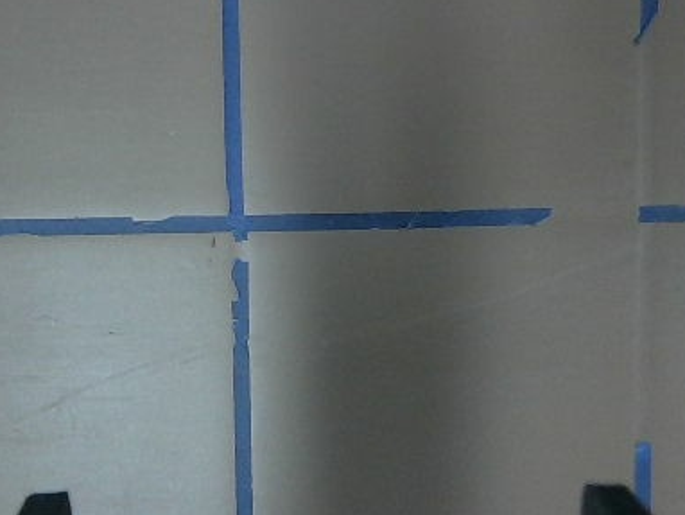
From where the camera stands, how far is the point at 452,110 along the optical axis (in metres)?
0.492

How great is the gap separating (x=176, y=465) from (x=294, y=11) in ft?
0.920

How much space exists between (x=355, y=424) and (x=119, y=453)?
144mm

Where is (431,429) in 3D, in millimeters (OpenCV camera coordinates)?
(52, 103, 513)

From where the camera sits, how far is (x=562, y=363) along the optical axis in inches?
20.26

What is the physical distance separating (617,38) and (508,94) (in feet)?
0.230

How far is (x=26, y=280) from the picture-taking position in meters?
0.484

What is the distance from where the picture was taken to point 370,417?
0.510m

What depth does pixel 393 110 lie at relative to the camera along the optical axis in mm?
489

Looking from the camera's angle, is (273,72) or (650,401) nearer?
(273,72)

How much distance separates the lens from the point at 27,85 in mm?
471

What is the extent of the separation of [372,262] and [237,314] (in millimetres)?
86

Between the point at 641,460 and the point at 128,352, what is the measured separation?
1.028ft

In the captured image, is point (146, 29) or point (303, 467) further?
point (303, 467)

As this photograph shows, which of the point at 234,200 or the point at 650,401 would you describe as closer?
the point at 234,200

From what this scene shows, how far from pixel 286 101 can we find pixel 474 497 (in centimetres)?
26.3

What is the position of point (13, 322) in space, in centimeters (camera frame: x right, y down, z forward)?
(-19.8, 3.9, 48.7)

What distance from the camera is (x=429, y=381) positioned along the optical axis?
1.673ft

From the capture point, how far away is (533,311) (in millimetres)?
510

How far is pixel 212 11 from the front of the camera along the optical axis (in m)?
0.475

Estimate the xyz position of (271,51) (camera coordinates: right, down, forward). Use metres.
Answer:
(-0.041, -0.121, 0.480)
